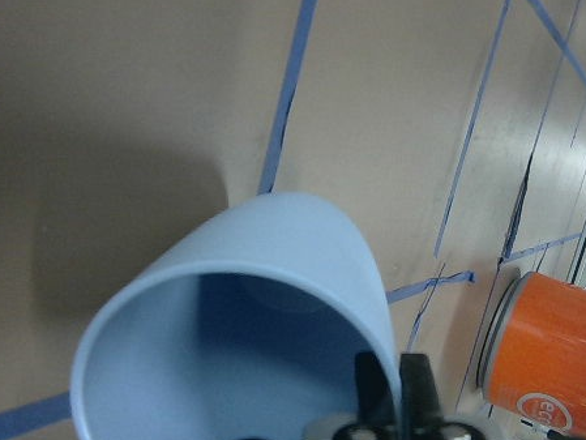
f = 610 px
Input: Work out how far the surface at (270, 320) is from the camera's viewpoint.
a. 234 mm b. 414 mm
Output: a
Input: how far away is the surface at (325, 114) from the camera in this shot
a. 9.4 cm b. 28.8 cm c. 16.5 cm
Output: b
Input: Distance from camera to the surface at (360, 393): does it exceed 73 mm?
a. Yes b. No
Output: a
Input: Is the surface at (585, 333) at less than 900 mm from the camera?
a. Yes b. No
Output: a
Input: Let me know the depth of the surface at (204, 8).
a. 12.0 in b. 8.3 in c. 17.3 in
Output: b
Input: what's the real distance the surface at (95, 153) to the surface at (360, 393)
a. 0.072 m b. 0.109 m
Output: b
